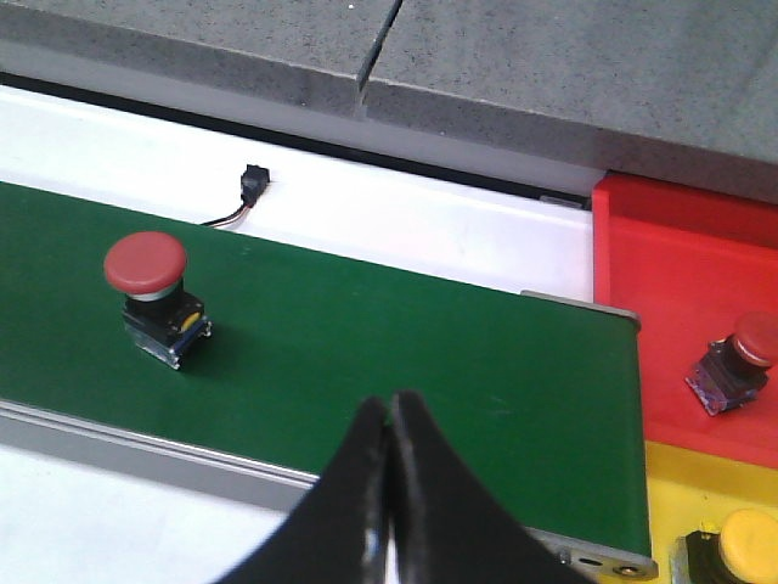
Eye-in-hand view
Q: Taking the gripper as zero, is the red button near column 144, row 262's sideways error toward the camera's right or left?
A: left
Q: From the camera's view, is it false that the red button near column 144, row 262 is to the left of the gripper?
A: no
